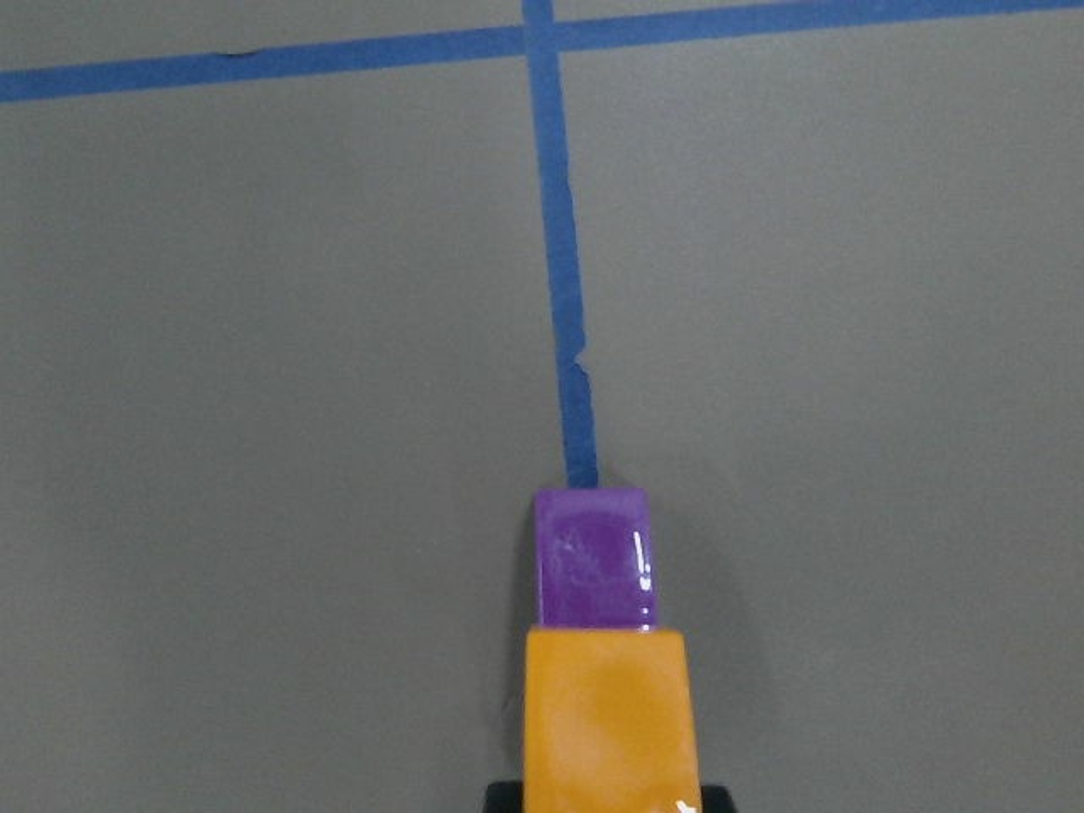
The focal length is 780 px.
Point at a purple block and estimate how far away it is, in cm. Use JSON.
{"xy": [593, 532], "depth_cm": 20.9}
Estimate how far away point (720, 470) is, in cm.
23.8
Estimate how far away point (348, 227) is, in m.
0.24
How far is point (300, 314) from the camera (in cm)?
24.1
